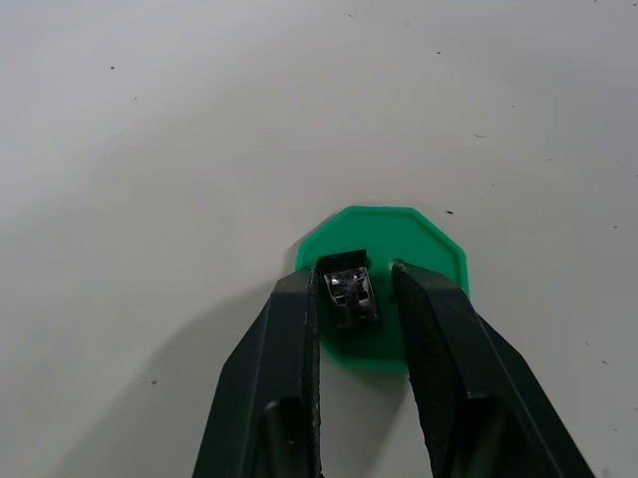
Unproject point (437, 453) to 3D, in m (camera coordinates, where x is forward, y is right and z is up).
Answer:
(0.070, 0.021, -0.039)

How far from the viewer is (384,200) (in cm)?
12.1

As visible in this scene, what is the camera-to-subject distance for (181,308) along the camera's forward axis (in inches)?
4.37

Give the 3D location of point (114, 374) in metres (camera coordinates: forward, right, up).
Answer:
(0.103, -0.054, -0.036)

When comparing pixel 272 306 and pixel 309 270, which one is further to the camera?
pixel 309 270

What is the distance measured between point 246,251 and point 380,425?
0.196ft

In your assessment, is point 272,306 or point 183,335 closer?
point 272,306

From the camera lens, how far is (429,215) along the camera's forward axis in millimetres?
117

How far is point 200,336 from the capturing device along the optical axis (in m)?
0.106

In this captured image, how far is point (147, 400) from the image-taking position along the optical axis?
0.099 metres

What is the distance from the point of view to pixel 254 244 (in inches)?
4.64

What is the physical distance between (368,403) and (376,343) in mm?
15

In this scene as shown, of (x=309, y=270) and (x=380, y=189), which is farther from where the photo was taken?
(x=380, y=189)

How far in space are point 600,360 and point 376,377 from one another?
0.056m

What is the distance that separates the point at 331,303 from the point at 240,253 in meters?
0.032

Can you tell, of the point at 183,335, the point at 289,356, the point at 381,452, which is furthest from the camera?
the point at 183,335

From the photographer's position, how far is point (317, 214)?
0.121m

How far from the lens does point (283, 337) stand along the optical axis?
68mm

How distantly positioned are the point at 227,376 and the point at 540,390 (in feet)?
0.164

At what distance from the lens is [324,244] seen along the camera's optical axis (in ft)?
0.375

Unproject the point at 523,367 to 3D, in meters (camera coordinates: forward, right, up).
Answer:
(0.063, 0.033, -0.021)

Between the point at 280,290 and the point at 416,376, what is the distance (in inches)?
1.31

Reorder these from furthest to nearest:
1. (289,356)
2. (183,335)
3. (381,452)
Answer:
(183,335)
(381,452)
(289,356)
